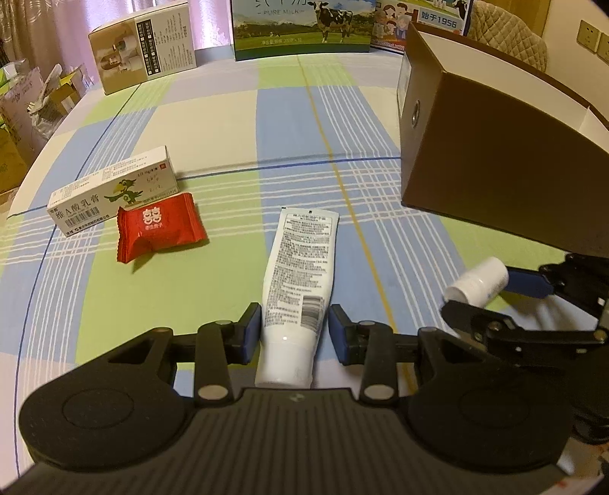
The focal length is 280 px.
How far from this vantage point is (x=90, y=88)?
0.73 m

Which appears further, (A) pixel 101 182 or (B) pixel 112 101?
(B) pixel 112 101

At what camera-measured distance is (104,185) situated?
0.645 ft

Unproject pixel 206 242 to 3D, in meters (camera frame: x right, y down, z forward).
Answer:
(-0.068, 0.000, 0.206)

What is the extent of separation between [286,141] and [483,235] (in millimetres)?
211

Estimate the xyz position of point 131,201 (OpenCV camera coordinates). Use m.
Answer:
(-0.147, -0.036, 0.220)

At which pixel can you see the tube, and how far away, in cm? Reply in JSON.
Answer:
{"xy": [301, 267], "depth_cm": 17.7}

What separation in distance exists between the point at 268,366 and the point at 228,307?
56mm

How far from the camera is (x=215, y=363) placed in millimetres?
74

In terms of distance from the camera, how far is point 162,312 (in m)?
0.17

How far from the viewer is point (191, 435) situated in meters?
0.04

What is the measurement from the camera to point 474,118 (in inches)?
5.79

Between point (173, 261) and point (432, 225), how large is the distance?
206 millimetres

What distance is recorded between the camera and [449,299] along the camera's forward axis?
16.3 centimetres

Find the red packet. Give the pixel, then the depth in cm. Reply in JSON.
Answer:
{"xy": [160, 229], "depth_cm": 18.8}

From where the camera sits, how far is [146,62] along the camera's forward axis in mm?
373

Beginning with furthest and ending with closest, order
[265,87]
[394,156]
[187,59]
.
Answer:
[187,59] → [265,87] → [394,156]

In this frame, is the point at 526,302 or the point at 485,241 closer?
the point at 526,302

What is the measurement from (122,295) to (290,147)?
0.20 metres
